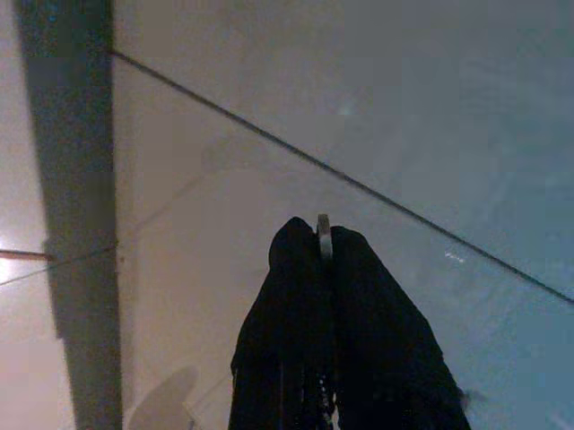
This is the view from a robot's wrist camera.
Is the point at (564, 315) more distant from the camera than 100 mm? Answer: Yes.
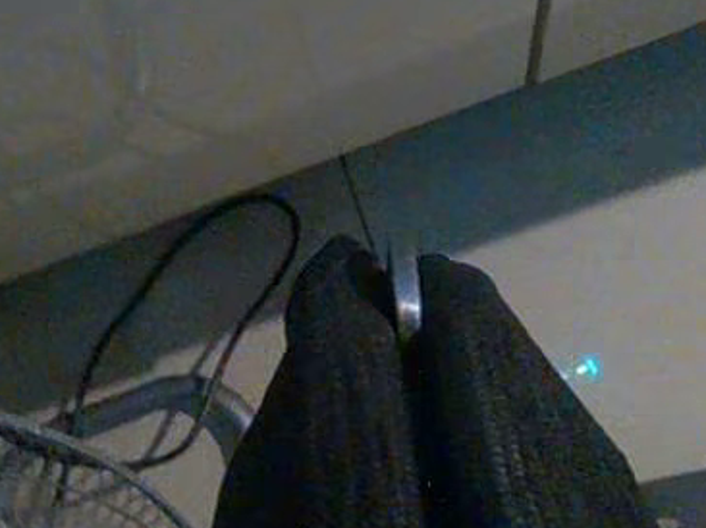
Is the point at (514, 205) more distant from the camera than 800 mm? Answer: No.
